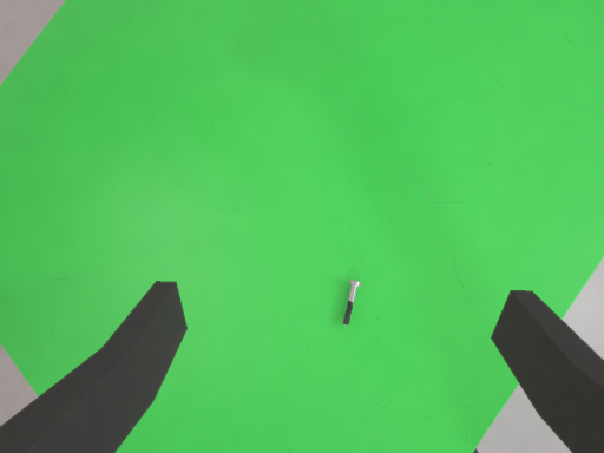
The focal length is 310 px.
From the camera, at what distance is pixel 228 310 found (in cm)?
39.6

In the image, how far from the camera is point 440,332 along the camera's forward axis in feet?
1.095

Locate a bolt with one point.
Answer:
(350, 300)

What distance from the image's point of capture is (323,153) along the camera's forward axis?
1.347 ft

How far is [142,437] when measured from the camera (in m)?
0.389

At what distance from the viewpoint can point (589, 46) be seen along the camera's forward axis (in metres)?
0.359

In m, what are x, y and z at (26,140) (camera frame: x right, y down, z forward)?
(-0.489, -0.152, 0.555)

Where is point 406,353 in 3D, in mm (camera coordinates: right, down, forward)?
(112, 137, 337)

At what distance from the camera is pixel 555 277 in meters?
0.319

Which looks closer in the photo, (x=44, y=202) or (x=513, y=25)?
(x=513, y=25)

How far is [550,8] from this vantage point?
1.242ft

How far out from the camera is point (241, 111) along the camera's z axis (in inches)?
17.98

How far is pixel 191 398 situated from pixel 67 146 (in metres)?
0.454

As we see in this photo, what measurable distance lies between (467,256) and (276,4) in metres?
0.458

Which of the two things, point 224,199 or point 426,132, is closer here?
point 426,132

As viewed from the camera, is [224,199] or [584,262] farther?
[224,199]

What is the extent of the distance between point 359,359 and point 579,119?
1.178ft

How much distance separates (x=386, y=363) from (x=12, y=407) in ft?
6.652
